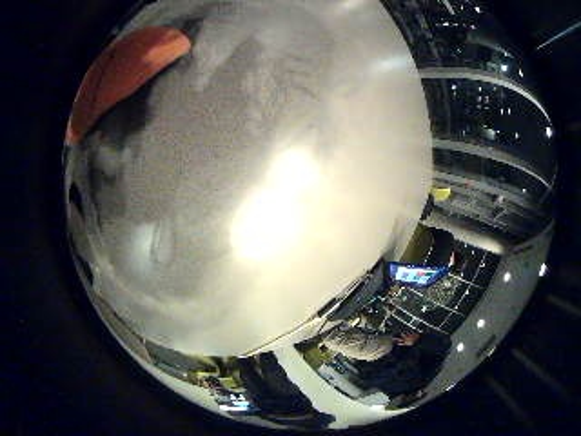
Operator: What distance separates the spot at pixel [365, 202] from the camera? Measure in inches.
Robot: About 9in.
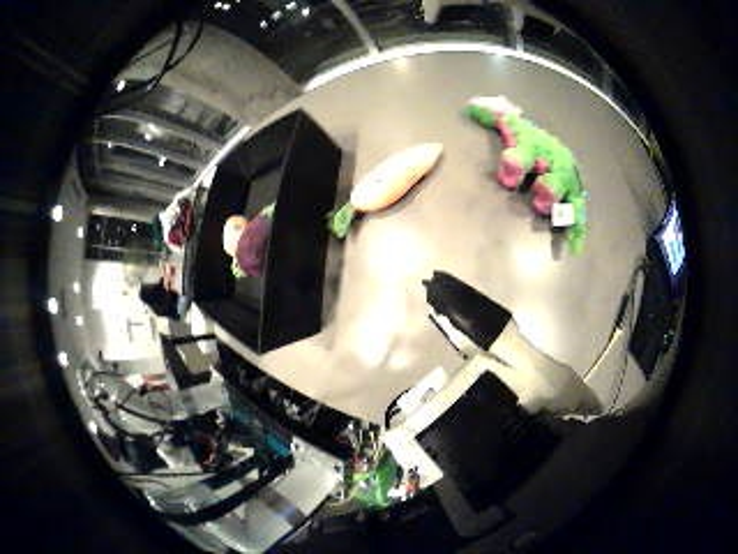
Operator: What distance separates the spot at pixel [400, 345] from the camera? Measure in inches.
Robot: About 10in.
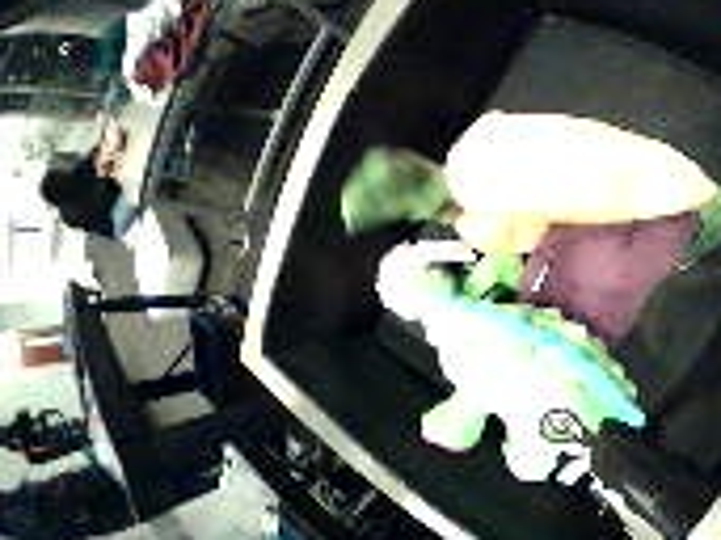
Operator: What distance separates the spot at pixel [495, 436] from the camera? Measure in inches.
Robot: About 9in.
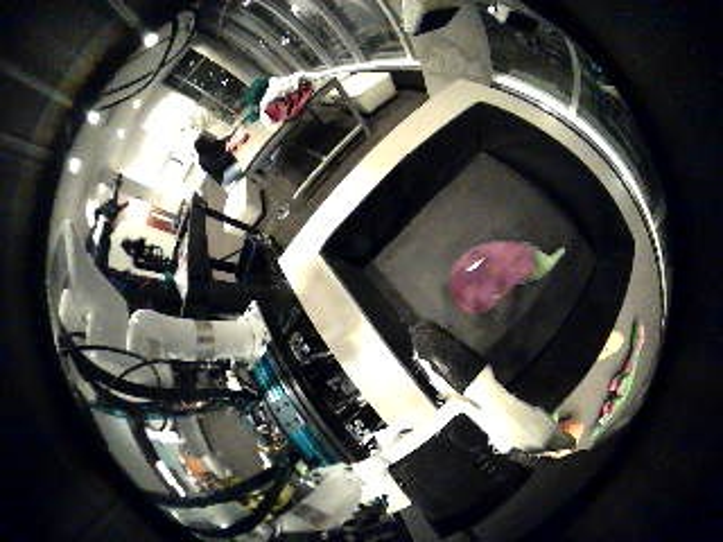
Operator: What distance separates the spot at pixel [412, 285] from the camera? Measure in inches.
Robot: About 12in.
